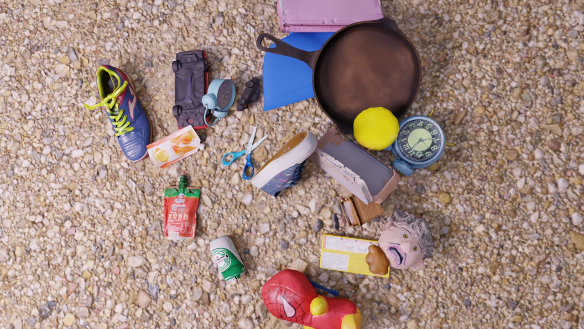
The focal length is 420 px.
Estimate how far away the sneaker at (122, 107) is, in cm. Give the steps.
Edge pixels: (96, 76), (150, 143)
Actual size across the view ~ 20.5 cm
Apparent size = sqrt((150 - 96)**2 + (143 - 76)**2) = 86 px
Distance = focal length * actual size / apparent size = 420 * 20.5 / 86 = 100.1 cm
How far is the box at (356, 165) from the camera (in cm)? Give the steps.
Edge pixels: (318, 140), (390, 193)
Actual size across the view ~ 18.4 cm
Apparent size = sqrt((390 - 318)**2 + (193 - 140)**2) = 89 px
Distance = focal length * actual size / apparent size = 420 * 18.4 / 89 = 86.8 cm
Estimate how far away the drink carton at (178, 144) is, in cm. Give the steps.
Edge pixels: (150, 159), (198, 136)
Actual size across the view ~ 12.6 cm
Apparent size = sqrt((198 - 150)**2 + (159 - 136)**2) = 53 px
Distance = focal length * actual size / apparent size = 420 * 12.6 / 53 = 99.8 cm
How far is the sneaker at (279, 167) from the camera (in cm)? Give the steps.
Edge pixels: (261, 190), (316, 136)
Actual size across the view ~ 16.2 cm
Apparent size = sqrt((316 - 261)**2 + (190 - 136)**2) = 77 px
Distance = focal length * actual size / apparent size = 420 * 16.2 / 77 = 88.4 cm
